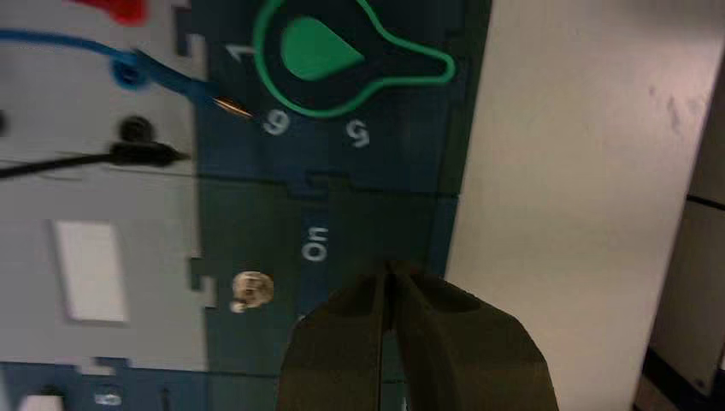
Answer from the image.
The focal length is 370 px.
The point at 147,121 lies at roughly 0.145m from the camera.
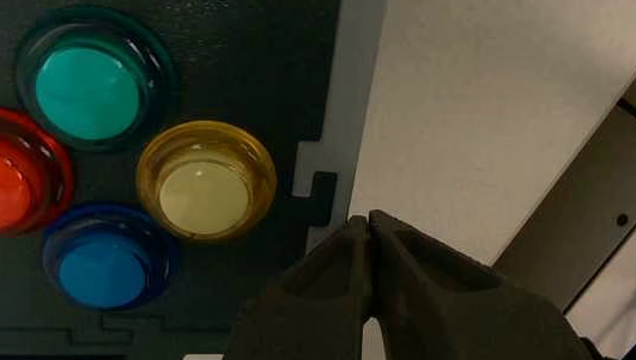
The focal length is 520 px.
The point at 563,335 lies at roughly 0.074m from the camera.
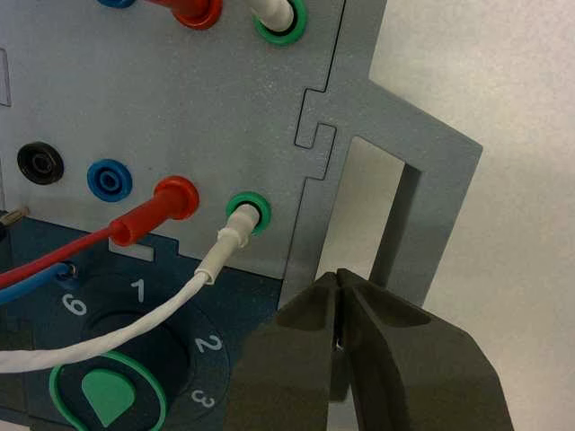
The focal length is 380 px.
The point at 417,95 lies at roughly 0.183m from the camera.
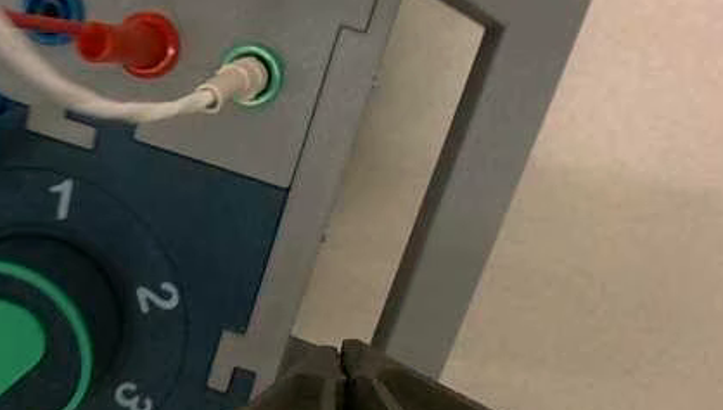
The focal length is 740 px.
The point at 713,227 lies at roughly 0.258m from the camera.
